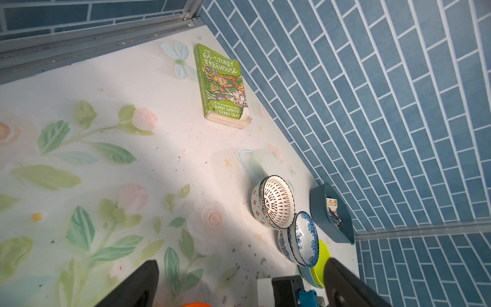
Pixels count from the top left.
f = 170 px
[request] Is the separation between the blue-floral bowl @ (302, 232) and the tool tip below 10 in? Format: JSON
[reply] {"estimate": false}
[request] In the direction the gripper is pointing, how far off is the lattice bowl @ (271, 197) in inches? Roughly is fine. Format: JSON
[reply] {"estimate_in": 12}
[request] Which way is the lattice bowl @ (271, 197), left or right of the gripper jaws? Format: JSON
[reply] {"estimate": "right"}
